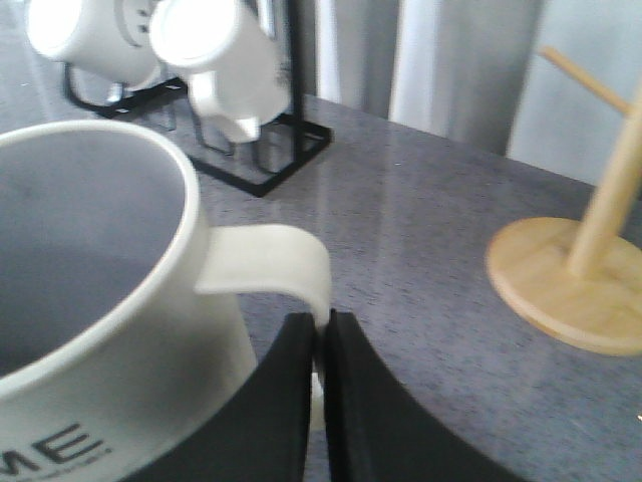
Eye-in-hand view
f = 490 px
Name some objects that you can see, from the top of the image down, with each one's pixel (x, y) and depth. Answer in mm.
- black metal dish rack: [307, 139], 529 mm
- wooden mug tree: [580, 284], 370 mm

